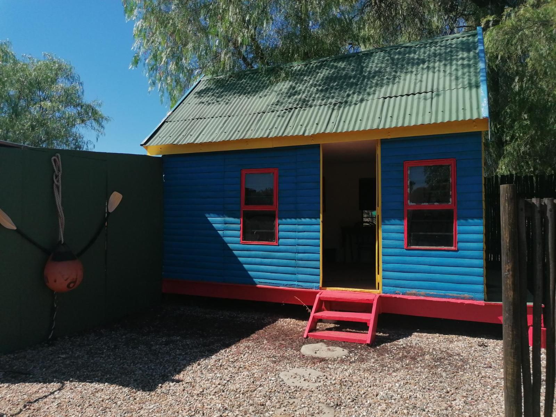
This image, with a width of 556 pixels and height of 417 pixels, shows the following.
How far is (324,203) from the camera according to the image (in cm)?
1049

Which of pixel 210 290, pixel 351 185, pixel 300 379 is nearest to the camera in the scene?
pixel 300 379

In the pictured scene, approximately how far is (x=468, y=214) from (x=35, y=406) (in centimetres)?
518

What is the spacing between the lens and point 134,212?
6.77 m

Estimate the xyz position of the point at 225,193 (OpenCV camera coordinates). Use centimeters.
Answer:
(-88, -26, 702)

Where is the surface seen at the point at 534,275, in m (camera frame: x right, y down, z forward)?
(1.53, 0.40, 2.49)

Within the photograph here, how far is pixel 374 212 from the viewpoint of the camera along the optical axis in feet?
35.1

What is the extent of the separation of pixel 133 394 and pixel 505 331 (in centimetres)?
312

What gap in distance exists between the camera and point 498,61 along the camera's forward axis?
9.98 m

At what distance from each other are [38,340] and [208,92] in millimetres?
5715

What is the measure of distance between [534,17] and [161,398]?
10.5m

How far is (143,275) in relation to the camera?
6973 millimetres

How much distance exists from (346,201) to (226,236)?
4459 millimetres

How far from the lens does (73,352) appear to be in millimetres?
4953

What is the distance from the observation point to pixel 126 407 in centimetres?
354

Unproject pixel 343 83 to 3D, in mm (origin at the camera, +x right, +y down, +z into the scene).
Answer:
(1140, -2180, 7328)

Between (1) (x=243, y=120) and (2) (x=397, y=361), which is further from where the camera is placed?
(1) (x=243, y=120)

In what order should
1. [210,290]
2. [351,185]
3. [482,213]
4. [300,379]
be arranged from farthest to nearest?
[351,185]
[210,290]
[482,213]
[300,379]

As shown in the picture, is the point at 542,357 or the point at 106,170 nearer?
the point at 542,357

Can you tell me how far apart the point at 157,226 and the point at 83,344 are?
8.40 feet

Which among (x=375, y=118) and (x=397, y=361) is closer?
(x=397, y=361)

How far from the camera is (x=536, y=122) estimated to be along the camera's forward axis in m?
9.95

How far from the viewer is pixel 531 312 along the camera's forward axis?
506cm
